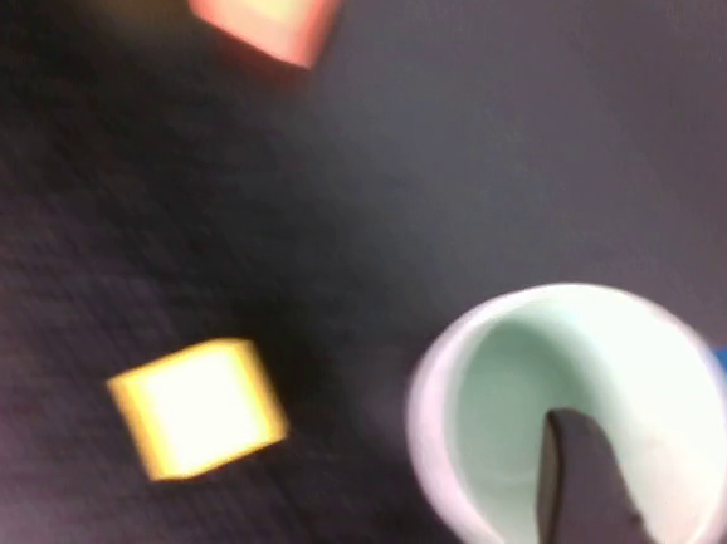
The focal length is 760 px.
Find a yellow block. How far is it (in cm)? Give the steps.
Location: (200, 406)
Endpoints: (132, 436), (266, 379)
Span in the image = sqrt((266 - 132)**2 + (436 - 379)**2) = 146 px
True span ~ 5.6 cm
Depth = focal length * true span / span in the image = 760 * 5.6 / 146 = 29.2 cm
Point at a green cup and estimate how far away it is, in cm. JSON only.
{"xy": [522, 380], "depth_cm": 31.6}
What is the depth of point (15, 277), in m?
0.302
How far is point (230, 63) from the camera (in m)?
0.320
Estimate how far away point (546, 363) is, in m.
0.314
